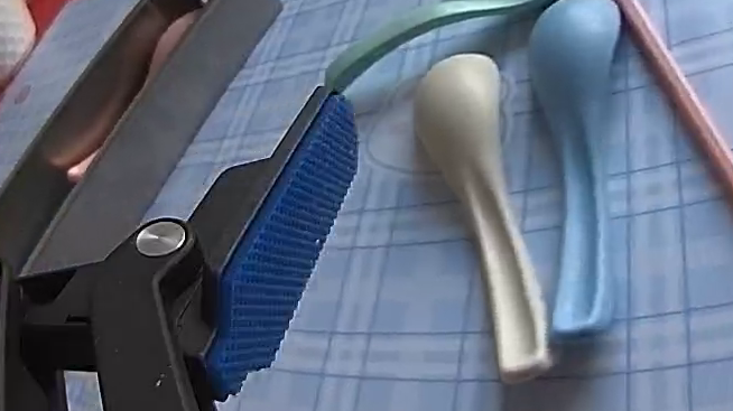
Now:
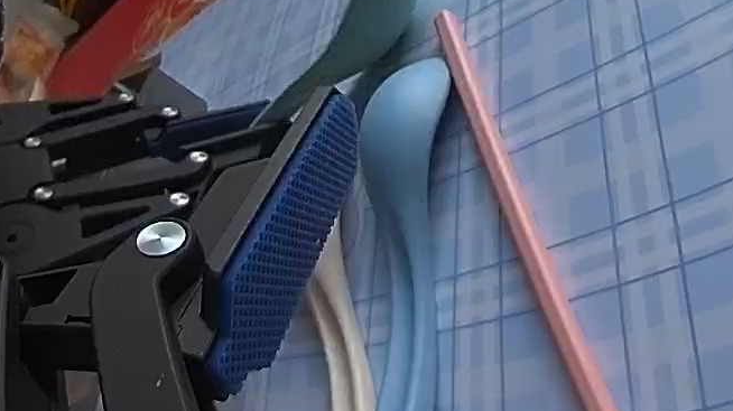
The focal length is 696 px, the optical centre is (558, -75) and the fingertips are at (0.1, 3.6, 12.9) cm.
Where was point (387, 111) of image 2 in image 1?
[565, 28]
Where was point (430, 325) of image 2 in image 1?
[607, 212]
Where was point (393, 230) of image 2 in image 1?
[573, 127]
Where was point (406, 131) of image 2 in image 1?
[587, 46]
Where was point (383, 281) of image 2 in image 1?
[547, 174]
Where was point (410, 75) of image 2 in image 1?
[579, 3]
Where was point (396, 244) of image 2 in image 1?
[574, 140]
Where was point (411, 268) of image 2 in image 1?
[590, 161]
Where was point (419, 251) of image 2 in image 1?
[597, 148]
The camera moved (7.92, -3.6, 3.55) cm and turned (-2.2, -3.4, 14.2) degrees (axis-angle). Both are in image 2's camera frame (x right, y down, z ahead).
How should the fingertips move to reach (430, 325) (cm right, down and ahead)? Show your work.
Match in image 1: (607, 212)
Lens distortion: too large to triangulate
Estimated depth ≈ 16.0 cm
Right of the camera ≈ -3.4 cm
Down from the camera ≈ 10.6 cm
From the fingertips = (right, down, depth) - fingertips = (-3.4, 10.6, 16.0) - (0.1, 3.6, 12.9) = (-3.5, 7.0, 3.1) cm
Would the fingertips close on that exact spot? no
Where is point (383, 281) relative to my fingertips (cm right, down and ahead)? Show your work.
Match in image 1: (547, 174)
Lens distortion: too large to triangulate
Estimated depth ≈ 18.5 cm
Right of the camera ≈ -5.3 cm
Down from the camera ≈ 10.7 cm
From the fingertips = (right, down, depth) - fingertips = (-5.3, 10.7, 18.5) - (0.1, 3.6, 12.9) = (-5.4, 7.1, 5.6) cm
Would the fingertips close on that exact spot? no
